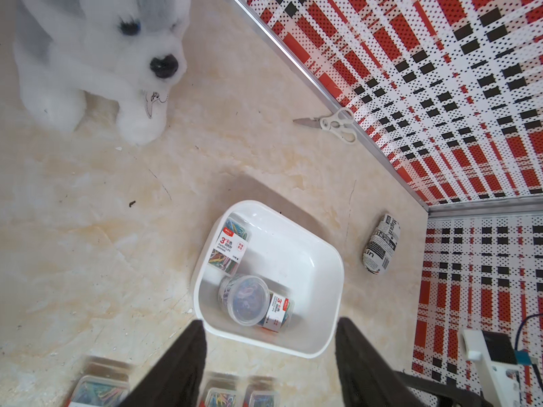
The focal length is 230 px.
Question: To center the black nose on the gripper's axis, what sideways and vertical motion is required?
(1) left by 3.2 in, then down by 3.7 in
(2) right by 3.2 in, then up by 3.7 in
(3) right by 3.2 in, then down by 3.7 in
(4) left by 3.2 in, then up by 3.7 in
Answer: 4

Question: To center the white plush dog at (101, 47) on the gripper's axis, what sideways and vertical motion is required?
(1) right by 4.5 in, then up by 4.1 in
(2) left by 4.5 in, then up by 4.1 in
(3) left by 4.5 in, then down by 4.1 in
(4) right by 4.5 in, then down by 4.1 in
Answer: 2

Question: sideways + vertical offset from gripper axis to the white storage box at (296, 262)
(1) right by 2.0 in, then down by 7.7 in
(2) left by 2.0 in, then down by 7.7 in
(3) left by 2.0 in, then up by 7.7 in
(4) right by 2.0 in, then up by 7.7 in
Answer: 1

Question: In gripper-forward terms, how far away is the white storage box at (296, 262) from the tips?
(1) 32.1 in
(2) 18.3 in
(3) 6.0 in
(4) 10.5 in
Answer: 4

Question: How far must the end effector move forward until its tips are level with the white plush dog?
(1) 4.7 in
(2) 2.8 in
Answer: 1

